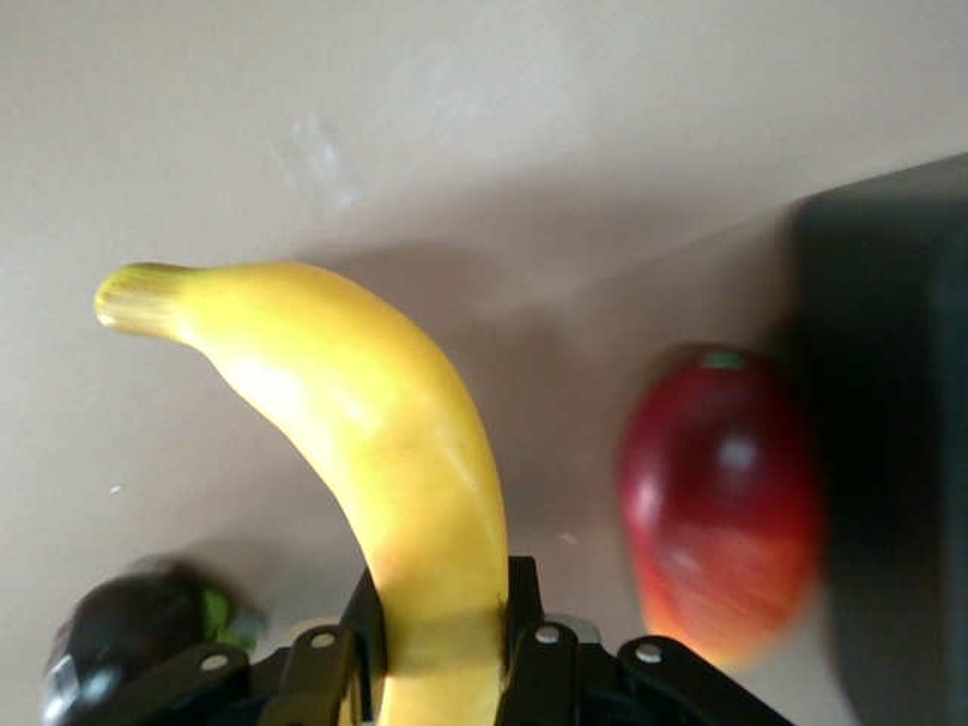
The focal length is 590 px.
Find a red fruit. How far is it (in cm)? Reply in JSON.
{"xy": [717, 472], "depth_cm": 17.2}
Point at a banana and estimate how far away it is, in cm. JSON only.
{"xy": [327, 362], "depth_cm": 12.9}
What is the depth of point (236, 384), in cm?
13.6
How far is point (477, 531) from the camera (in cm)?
13.7
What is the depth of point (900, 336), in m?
0.140
